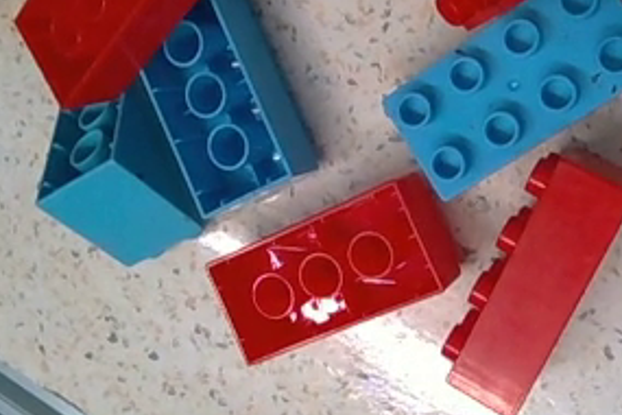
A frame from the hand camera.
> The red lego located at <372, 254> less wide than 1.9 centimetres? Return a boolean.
False
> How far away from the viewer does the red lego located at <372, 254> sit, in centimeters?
Roughly 22.6 centimetres from the viewpoint.
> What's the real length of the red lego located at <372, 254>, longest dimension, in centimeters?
I'd guess 6.8 centimetres.
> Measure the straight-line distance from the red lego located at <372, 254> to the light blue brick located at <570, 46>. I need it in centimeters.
About 7.3 centimetres apart.
